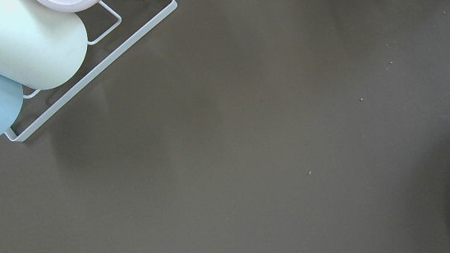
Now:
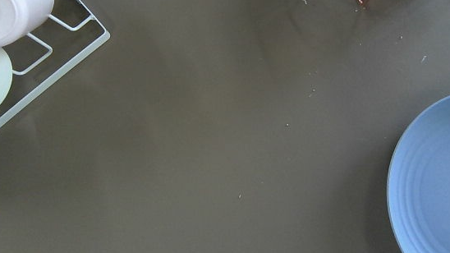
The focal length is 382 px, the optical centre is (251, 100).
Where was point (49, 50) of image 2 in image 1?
[119, 19]
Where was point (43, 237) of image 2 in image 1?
[114, 204]
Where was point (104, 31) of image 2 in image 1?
[172, 0]
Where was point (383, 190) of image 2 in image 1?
out of view
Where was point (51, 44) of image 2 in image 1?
[120, 13]
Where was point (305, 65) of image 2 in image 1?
[381, 35]
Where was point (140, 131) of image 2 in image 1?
[207, 102]
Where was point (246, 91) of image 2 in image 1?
[317, 63]
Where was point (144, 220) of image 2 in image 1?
[212, 192]
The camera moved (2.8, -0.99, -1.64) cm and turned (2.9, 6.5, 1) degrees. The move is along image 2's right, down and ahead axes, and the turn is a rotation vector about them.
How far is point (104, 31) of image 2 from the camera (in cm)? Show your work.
Match in image 1: (172, 0)
Lens distortion: small
With the camera's turn undone = (172, 0) rotated by (-2.9, -6.5, -1) degrees = (125, 19)
Parallax in x = 125 - 104 = 21 px
Pixels from centre = 125 - 251 = -126 px
Depth = (focal length × move right - pixels from centre × move ahead) / parallax = (382 × 2.8 - (-126) × (-1.64)) / 21 = (1069.6 - 206.64) / 21 = 862.96 / 21 = 41.1 cm
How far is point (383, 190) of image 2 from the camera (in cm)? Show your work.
Match in image 1: out of view, so can't triangulate
Estimated depth ≈ 40.7 cm
